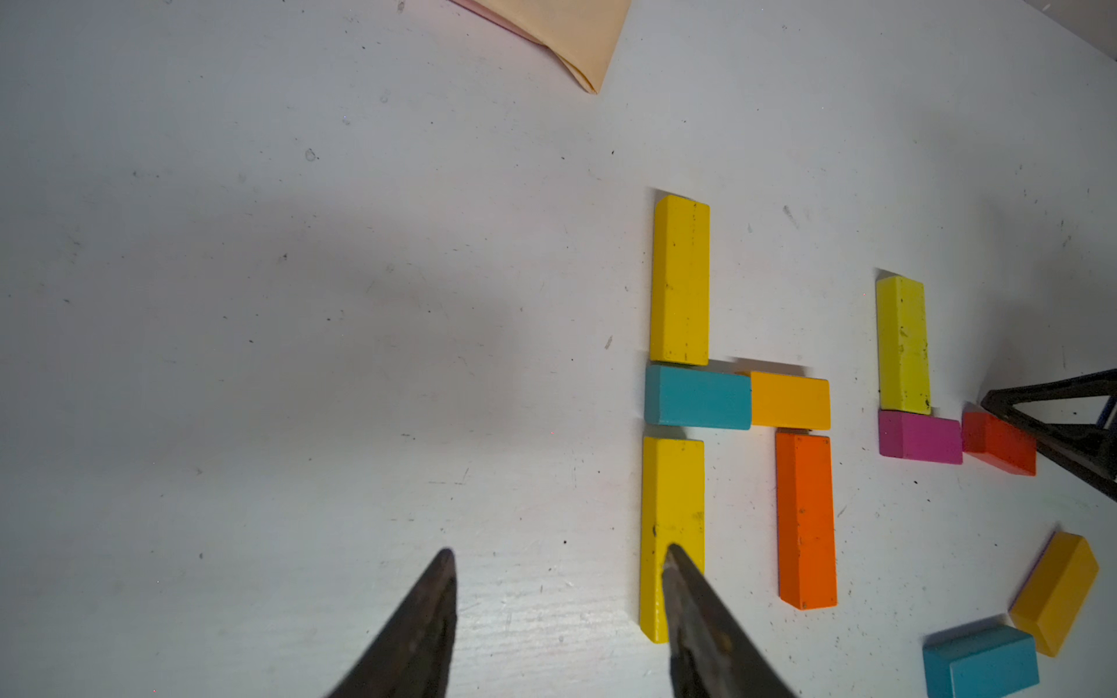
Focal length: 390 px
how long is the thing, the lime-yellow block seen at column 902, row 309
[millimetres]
roughly 90 mm
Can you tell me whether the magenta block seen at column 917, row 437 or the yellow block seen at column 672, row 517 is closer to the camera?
the yellow block
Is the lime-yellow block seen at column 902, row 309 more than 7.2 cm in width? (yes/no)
no
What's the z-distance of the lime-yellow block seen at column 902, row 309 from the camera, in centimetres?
roughly 27.6 cm
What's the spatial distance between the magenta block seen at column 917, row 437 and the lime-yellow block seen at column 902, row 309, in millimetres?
roughly 83 mm
